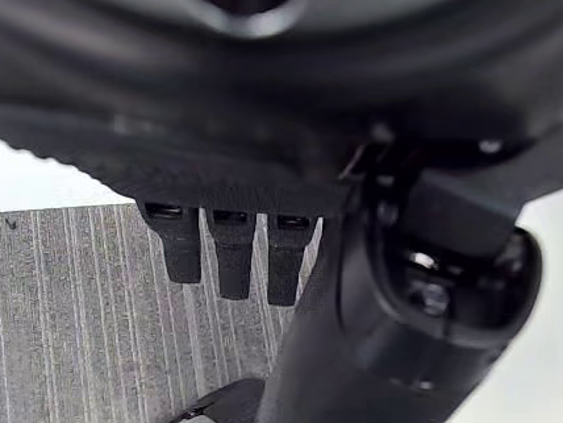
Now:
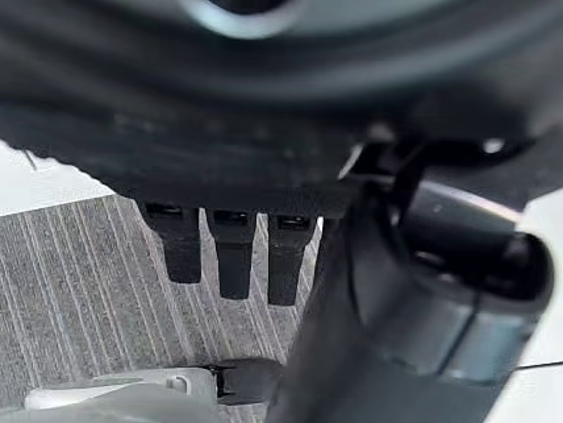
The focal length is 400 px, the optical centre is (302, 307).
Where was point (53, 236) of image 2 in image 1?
[91, 234]
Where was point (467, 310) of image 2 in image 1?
moved
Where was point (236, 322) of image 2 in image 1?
[250, 343]
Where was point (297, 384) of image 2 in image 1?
on the gripper
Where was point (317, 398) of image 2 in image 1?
on the gripper
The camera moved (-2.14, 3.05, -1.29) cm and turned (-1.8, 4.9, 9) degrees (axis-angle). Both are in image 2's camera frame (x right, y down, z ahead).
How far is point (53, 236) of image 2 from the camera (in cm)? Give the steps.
In image 1: (91, 234)
Lens distortion: small
Without the rotation = (91, 234) rotated by (1.8, -4.9, -9) degrees = (33, 256)
Disparity in x = 33 − 53 = -20 px
Pixels from centre = 33 − 302 = -269 px
Depth = (focal length × move right − pixels from centre × move ahead) / disparity = (400 × (-2.14) − (-269) × (-1.29)) / (-20) = (-856 − 347.01) / (-20) = -1203.01 / (-20) = 60.2 cm
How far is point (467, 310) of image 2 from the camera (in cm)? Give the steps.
In image 1: it moved, so can't triangulate
Depth ≈ 4.9 cm
